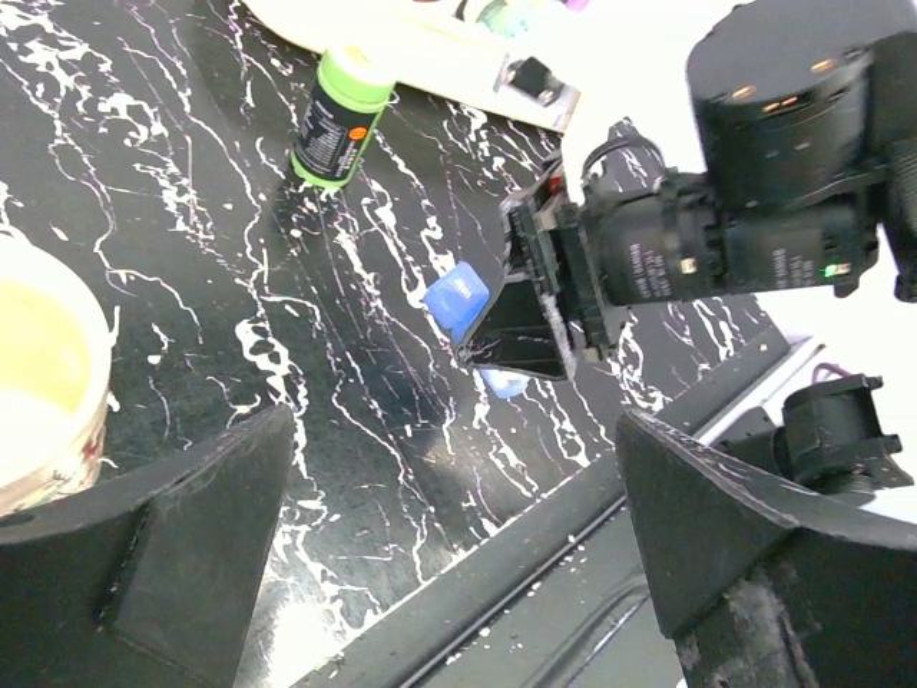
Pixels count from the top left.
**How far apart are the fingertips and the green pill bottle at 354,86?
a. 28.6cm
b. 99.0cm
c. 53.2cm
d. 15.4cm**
a

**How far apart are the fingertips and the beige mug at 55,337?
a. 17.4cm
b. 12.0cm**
a

